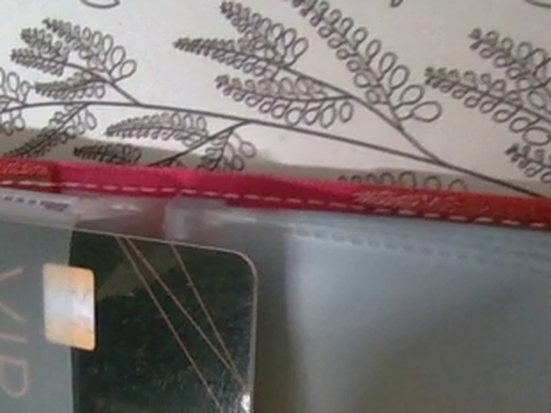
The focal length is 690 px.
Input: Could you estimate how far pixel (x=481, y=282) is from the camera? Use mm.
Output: 79 mm
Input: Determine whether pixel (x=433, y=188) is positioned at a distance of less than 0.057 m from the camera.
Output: no
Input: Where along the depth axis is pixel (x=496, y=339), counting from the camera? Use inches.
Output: 3.1 in
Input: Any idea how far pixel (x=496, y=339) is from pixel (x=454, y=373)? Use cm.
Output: 0.7 cm
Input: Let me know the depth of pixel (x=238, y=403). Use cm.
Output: 8.8 cm
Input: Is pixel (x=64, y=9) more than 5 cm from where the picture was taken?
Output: yes
